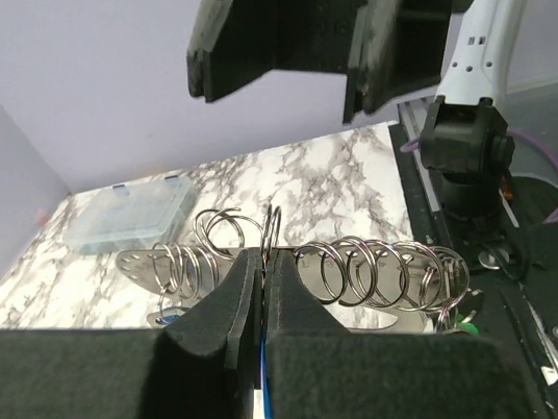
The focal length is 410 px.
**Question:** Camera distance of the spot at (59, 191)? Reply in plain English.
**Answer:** The range from the camera to the spot at (59, 191) is 91.7 cm.

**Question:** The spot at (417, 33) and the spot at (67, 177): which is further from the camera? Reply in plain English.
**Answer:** Looking at the spot at (417, 33) and the spot at (67, 177), the one further back is the spot at (67, 177).

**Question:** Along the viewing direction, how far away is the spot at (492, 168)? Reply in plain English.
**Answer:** The distance between the lens and the spot at (492, 168) is 41.3 cm.

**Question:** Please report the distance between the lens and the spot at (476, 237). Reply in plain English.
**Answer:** The distance between the lens and the spot at (476, 237) is 46.5 cm.

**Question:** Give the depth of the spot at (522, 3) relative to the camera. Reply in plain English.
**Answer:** The distance from the camera to the spot at (522, 3) comes out to 38.5 cm.

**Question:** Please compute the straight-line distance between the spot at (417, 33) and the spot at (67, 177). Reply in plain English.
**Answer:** The direct distance between the spot at (417, 33) and the spot at (67, 177) works out to 93.1 cm.

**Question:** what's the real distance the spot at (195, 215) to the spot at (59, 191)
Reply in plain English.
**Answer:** The Euclidean distance from the spot at (195, 215) to the spot at (59, 191) measures 41.7 cm.

